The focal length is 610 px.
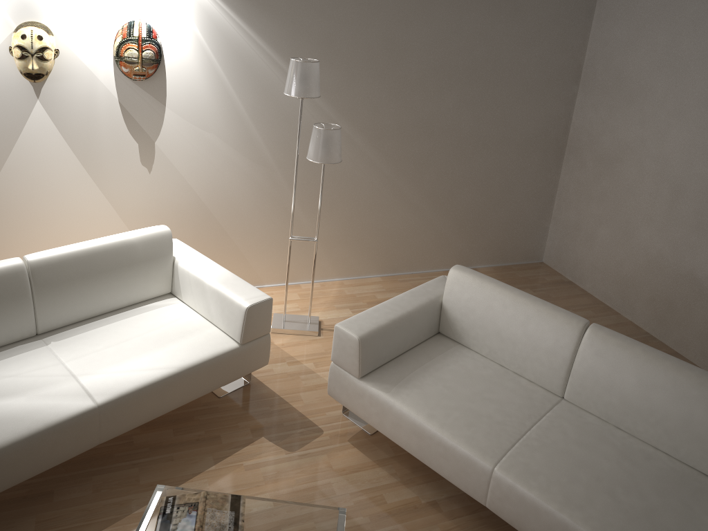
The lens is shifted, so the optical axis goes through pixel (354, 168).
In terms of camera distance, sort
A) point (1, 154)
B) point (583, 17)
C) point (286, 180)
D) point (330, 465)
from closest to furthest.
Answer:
point (330, 465) → point (1, 154) → point (286, 180) → point (583, 17)

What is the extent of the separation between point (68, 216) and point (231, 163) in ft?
3.32

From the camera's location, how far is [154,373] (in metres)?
2.61

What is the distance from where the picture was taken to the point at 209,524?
203 centimetres

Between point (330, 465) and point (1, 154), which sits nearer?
point (330, 465)

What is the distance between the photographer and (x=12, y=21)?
3.21 metres

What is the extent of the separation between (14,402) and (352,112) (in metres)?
2.54

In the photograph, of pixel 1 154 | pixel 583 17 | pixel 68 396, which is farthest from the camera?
pixel 583 17

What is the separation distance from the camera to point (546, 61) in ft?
15.1

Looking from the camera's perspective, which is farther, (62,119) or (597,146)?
(597,146)

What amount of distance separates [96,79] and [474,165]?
2709 millimetres

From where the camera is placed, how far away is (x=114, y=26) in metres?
3.40

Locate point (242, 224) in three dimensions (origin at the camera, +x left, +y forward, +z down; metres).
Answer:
(0.75, 4.05, 0.37)

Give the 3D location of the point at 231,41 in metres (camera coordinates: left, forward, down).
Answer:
(0.74, 3.67, -0.77)

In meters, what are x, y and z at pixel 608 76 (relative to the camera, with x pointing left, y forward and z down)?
(-1.89, 4.51, -0.69)

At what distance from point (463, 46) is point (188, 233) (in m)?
2.28

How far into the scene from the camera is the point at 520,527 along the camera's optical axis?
224 centimetres

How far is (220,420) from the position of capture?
115 inches

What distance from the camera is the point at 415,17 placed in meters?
4.07

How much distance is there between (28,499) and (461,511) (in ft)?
5.76

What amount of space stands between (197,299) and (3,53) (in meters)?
1.68

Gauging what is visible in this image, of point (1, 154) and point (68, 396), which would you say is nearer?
point (68, 396)

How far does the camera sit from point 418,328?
302 cm
